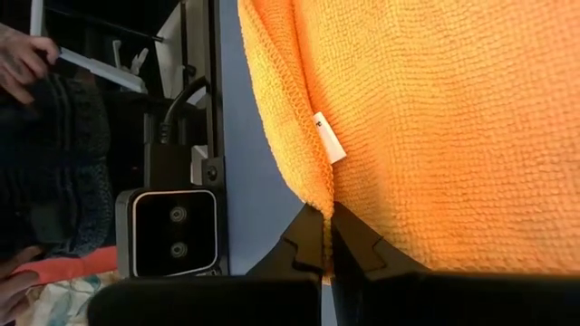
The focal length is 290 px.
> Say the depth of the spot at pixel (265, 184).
Depth: 160 mm.
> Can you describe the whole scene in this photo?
A dark gripper is closed on the edge of an orange cloth above a blue-grey surface. To the left is some equipment with a black cable and a device with two round lenses on its front. A person's hands and dark clothing can be seen at the far left.
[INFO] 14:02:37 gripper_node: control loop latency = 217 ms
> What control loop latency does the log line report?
The log line reports a control loop latency of 217 ms.
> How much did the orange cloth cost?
The photo can't tell us what the cloth cost.
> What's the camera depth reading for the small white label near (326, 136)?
I'd estimate 112 mm.
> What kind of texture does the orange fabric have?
A bumpy, waffle-like weave
